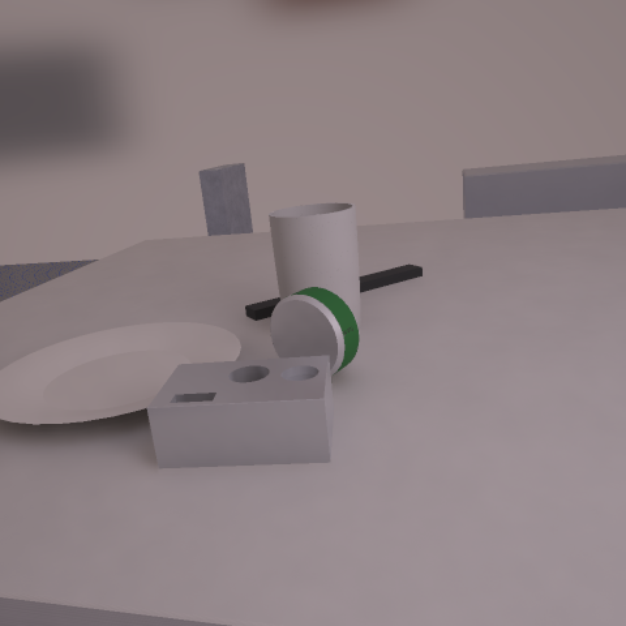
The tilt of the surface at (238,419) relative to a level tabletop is 90°.
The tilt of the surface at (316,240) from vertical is 1°.
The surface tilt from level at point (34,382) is 17°.
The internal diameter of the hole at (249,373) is 1.3 inches.
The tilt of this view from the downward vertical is 73°.
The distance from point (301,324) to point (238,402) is 5.7 inches.
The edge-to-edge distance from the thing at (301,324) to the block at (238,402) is 1.7 inches.
